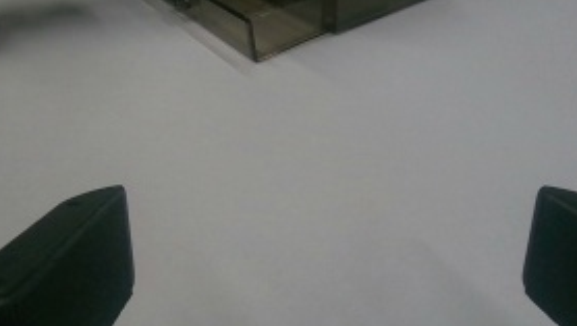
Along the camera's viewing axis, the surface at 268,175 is 0.225 m out.
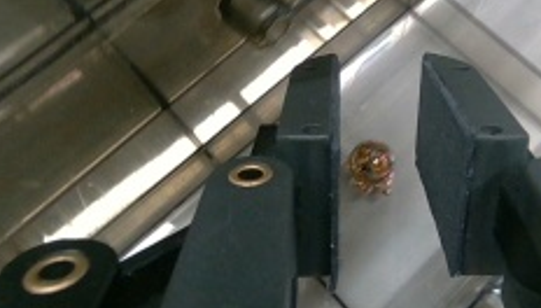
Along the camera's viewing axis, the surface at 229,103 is 0.143 m out.
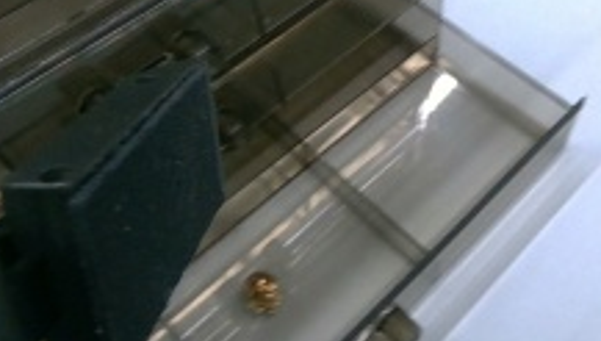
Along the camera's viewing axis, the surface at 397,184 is 0.229 m out.
